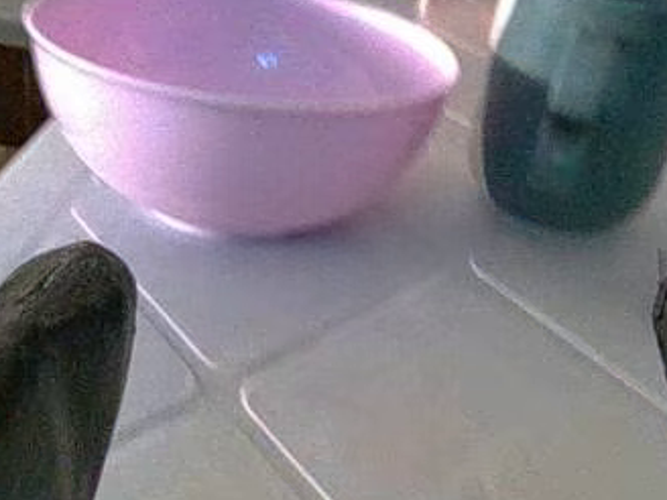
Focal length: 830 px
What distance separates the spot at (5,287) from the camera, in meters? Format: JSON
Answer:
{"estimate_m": 0.085}
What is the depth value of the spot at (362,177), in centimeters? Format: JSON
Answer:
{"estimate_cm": 23.1}
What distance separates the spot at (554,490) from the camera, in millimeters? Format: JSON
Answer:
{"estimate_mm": 191}
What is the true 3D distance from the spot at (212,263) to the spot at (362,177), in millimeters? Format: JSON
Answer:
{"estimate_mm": 57}
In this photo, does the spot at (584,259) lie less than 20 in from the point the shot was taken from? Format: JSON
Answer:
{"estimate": true}
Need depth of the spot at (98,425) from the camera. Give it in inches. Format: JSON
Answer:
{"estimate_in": 3.5}
